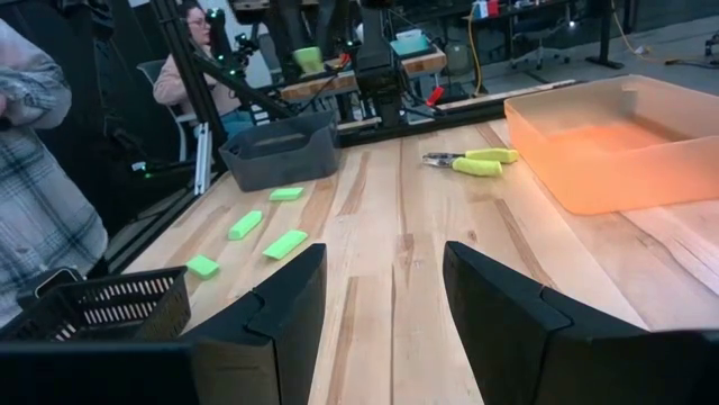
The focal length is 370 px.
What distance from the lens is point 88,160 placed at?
2758 mm

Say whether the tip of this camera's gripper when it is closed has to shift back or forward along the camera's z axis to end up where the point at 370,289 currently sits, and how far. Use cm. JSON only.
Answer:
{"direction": "forward", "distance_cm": 23.6}

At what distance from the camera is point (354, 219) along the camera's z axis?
0.471 metres

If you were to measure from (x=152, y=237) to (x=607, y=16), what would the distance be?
17.221ft

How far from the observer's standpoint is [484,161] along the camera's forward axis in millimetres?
497

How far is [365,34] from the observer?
2.082 ft

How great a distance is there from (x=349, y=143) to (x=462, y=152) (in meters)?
0.244

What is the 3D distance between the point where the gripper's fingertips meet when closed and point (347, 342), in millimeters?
207

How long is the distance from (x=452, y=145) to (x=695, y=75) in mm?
3764

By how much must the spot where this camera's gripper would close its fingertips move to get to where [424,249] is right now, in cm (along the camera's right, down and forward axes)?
(5.7, 2.9, 27.4)

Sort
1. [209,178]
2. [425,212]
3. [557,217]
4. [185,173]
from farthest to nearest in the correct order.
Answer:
[185,173] → [209,178] → [425,212] → [557,217]

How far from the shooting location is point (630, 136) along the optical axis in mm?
504

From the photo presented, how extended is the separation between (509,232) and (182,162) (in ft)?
2.361

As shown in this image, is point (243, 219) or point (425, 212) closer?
point (425, 212)

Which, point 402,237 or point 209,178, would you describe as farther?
point 209,178

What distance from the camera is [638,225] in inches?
13.34

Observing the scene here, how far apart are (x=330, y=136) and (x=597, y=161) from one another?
0.397m

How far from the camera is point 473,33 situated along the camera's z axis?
4333 millimetres

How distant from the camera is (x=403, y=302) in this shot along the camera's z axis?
0.320 m

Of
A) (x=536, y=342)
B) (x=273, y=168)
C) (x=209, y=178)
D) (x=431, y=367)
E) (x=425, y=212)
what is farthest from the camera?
(x=209, y=178)

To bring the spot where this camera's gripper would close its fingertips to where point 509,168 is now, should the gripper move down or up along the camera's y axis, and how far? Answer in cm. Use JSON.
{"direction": "up", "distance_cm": 6.7}

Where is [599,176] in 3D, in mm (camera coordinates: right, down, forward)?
(227, -26, 343)

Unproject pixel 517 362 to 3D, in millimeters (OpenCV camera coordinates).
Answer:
(32, 32, 73)

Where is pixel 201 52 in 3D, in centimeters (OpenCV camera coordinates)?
(-29.9, -28.7, 69.3)

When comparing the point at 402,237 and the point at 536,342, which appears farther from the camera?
the point at 402,237

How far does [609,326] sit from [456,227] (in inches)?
13.72

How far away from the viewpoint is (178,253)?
1.630ft
